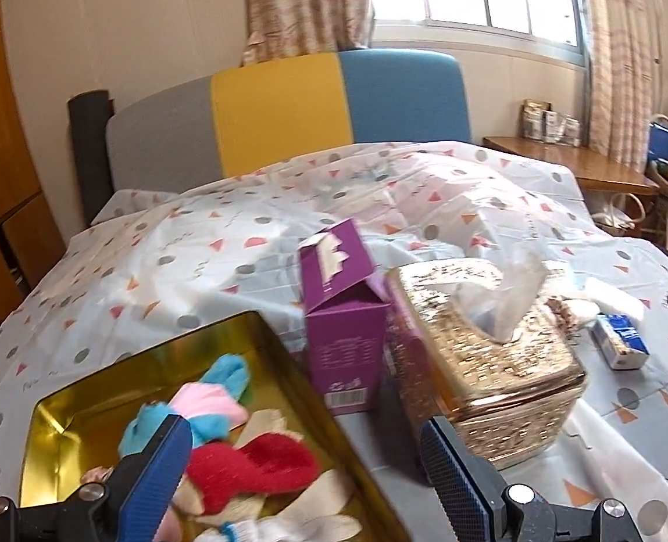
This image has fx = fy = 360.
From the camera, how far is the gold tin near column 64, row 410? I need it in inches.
About 11.3 inches.

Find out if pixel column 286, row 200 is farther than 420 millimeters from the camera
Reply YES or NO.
YES

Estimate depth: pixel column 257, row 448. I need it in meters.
0.221 meters from the camera.

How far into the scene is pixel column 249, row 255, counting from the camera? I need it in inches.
It's roughly 22.4 inches from the lens.

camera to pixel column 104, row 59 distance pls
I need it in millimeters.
Depth: 969 millimeters.

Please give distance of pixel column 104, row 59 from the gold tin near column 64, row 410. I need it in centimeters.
That's roughly 131.2 centimeters.

